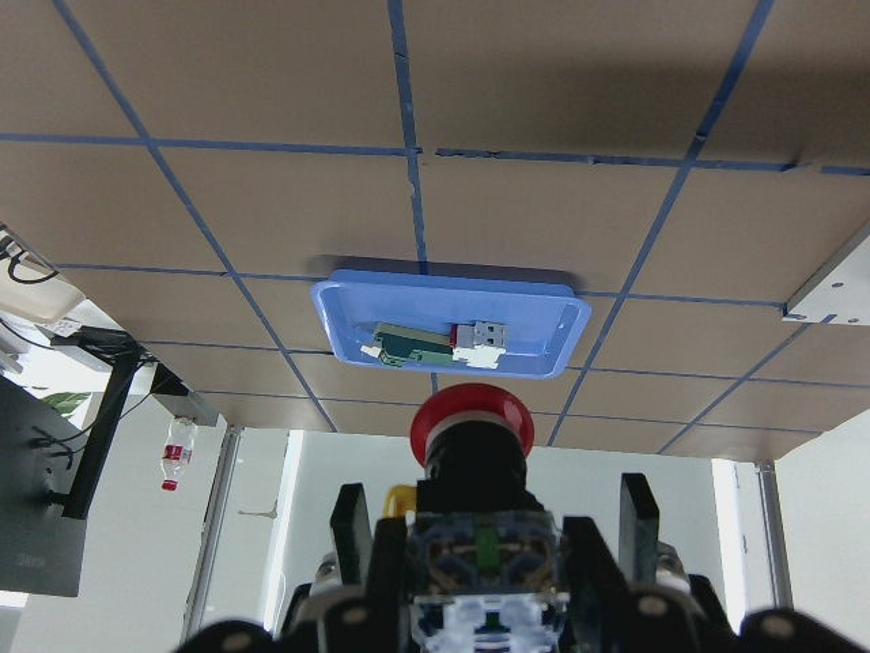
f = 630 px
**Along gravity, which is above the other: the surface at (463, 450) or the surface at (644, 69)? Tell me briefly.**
It's the surface at (463, 450).

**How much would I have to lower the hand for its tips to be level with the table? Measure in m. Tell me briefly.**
The tips are 0.354 m up.

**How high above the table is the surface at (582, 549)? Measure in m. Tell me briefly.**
It's 0.354 m up.

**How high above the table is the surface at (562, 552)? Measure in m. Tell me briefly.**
Its height is 0.354 m.

